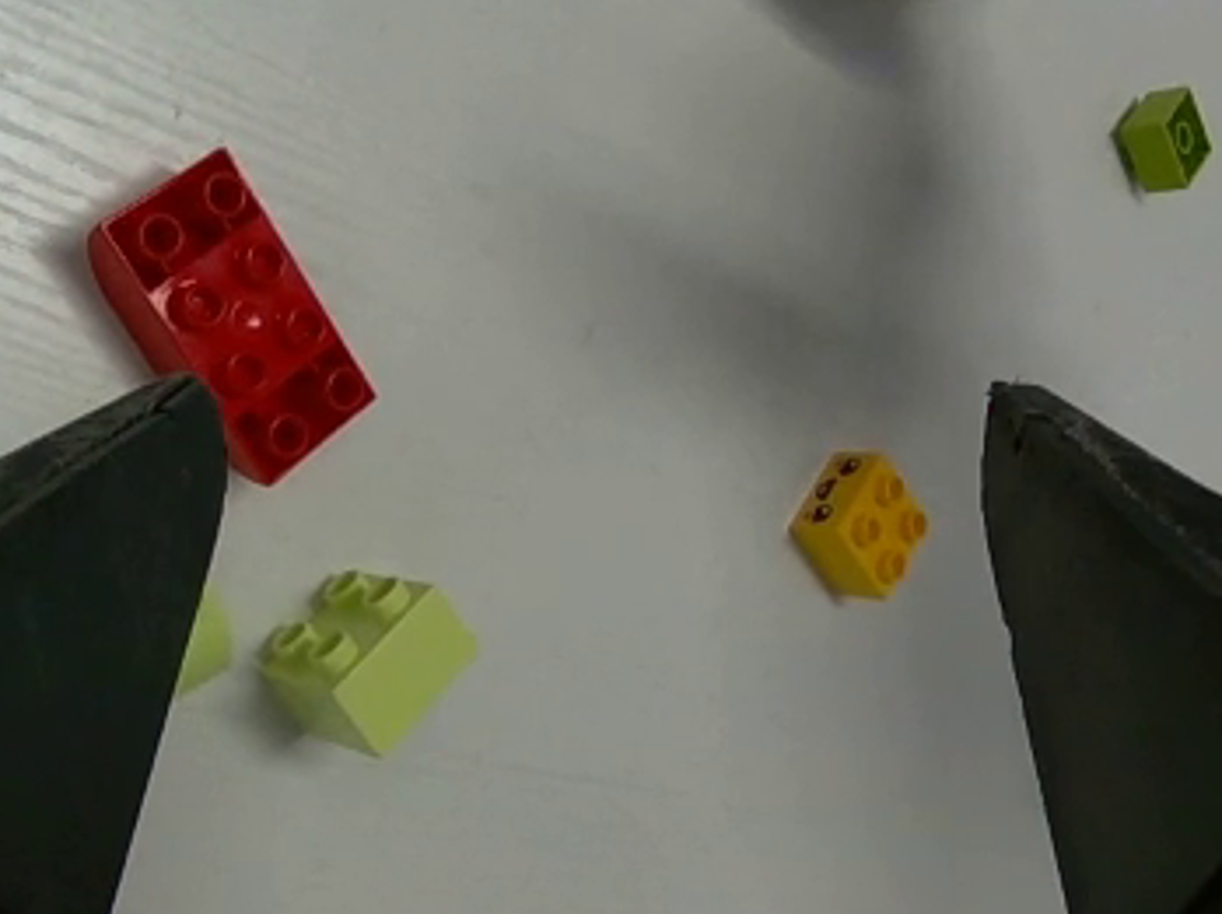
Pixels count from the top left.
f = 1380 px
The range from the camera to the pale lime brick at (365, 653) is 11.0 inches.
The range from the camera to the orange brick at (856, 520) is 16.0 inches.
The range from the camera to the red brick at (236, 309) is 10.9 inches.
